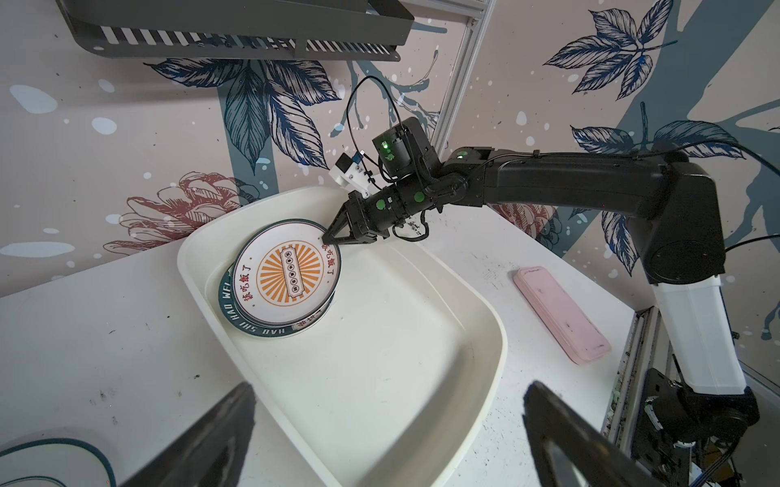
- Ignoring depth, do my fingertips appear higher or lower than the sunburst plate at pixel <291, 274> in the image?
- lower
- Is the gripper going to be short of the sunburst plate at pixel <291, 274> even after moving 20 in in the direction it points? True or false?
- false
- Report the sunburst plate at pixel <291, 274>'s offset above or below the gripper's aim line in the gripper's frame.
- 7.0 in down
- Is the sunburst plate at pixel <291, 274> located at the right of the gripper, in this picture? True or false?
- false
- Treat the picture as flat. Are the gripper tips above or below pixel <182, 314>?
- below
